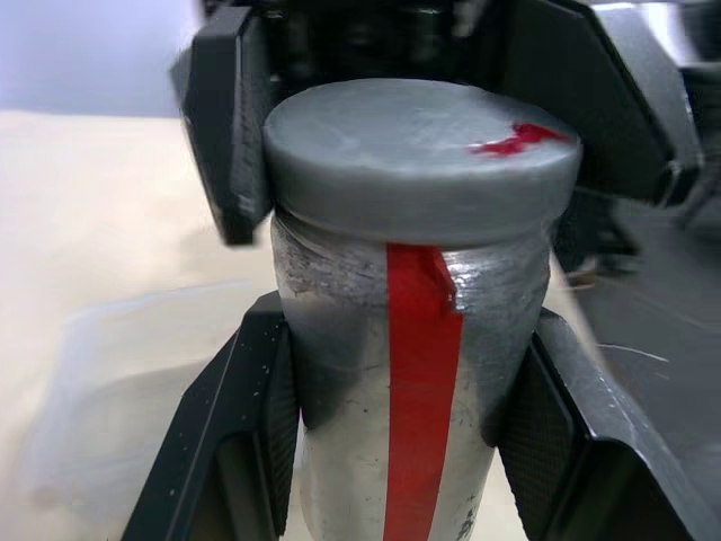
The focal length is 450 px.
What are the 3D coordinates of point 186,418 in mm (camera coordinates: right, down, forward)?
(-24, 20, 61)

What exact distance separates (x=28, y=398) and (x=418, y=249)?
0.904ft

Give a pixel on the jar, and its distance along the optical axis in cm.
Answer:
[417, 384], 6.4 cm

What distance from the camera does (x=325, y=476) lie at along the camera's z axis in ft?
0.275

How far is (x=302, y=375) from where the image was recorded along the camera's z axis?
0.246 feet

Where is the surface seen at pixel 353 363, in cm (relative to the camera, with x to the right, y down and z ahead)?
(-0.1, 1.3, 6.4)

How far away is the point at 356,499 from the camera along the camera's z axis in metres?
0.081

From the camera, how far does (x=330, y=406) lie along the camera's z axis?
7.2 centimetres

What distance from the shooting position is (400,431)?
6.9cm

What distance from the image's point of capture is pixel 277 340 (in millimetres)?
71

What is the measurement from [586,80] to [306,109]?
0.138 feet

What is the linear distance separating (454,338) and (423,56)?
68 millimetres

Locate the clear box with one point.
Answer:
[136, 395]

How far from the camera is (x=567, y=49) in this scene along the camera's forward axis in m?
0.068

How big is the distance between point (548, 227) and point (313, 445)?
0.186ft

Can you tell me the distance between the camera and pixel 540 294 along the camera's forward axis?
65mm
